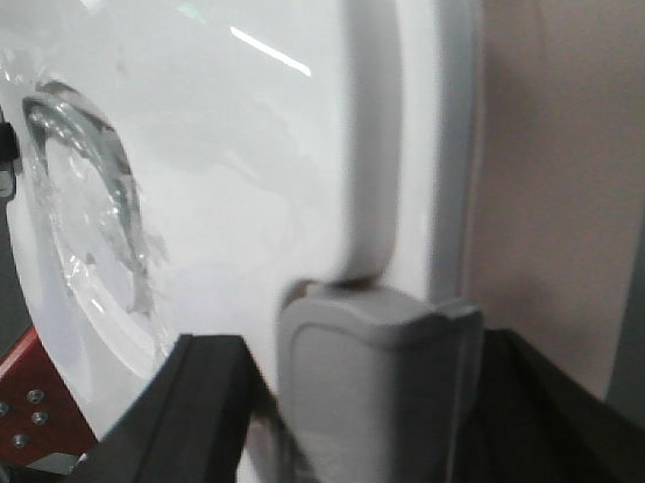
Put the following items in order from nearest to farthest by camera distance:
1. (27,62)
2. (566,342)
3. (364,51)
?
(364,51)
(566,342)
(27,62)

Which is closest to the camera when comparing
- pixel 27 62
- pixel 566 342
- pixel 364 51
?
pixel 364 51

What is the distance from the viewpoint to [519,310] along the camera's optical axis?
10.5 cm

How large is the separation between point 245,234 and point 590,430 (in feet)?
0.22

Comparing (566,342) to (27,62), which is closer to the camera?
(566,342)

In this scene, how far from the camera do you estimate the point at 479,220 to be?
0.290 ft

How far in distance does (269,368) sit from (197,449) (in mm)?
36

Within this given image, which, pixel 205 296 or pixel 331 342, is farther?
pixel 205 296

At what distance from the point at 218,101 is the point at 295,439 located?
6.2 centimetres

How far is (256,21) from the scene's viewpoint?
0.09 m

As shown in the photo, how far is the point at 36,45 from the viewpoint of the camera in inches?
7.08

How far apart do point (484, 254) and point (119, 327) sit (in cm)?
16.7

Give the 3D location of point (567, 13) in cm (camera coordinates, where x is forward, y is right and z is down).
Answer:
(8.6, 3.7, -3.5)

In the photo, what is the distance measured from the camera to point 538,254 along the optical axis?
0.10 metres

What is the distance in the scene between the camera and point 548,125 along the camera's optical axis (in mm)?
90

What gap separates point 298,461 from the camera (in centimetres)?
10.4

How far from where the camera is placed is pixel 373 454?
0.291 feet

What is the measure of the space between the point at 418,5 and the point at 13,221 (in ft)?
1.24

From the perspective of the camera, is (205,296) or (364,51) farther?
(205,296)

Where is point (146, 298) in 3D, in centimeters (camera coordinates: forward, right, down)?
(17.5, -5.2, 1.7)

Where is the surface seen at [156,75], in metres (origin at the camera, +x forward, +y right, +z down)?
(0.113, -0.033, -0.033)

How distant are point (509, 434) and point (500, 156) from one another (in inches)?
1.58

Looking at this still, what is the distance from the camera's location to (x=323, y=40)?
0.262 feet
